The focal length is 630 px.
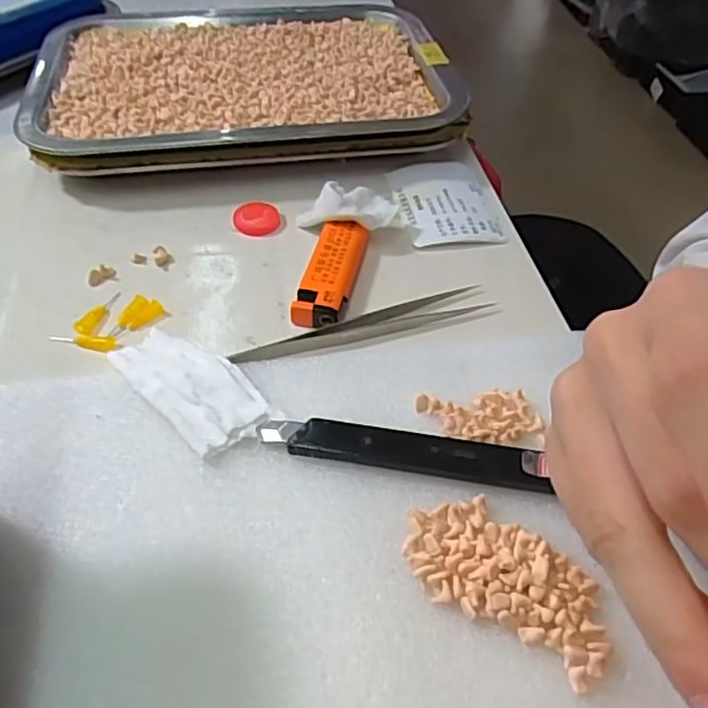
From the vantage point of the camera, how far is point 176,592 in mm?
206

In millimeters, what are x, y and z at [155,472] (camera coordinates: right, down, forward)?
(-75, 45, 236)

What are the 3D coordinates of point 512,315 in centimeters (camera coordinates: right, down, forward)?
(7.7, -1.9, 30.7)

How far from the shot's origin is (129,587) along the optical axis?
206mm

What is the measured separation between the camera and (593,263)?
65.3cm

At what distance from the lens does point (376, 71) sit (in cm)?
41.3

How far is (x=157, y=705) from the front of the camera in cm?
18.3

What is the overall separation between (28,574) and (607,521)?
0.181 meters

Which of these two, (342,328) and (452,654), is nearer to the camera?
(452,654)

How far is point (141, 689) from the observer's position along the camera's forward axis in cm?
18.6

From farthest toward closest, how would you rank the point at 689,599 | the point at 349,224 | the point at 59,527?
the point at 349,224
the point at 59,527
the point at 689,599

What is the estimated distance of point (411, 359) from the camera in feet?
0.929

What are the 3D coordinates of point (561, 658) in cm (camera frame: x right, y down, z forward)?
(6.4, 9.4, 19.4)

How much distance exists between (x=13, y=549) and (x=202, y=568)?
65 mm

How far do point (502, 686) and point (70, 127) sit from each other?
1.155 feet

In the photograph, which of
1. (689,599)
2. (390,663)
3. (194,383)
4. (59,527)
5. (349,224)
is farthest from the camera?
(349,224)

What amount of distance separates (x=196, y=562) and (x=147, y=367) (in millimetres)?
89

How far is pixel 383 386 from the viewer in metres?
0.269

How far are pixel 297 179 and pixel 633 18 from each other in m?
2.194

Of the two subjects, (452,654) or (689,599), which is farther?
(452,654)

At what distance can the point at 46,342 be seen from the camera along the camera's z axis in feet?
0.927

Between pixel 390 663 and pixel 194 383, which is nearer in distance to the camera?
pixel 390 663

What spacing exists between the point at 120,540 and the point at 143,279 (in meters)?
0.143
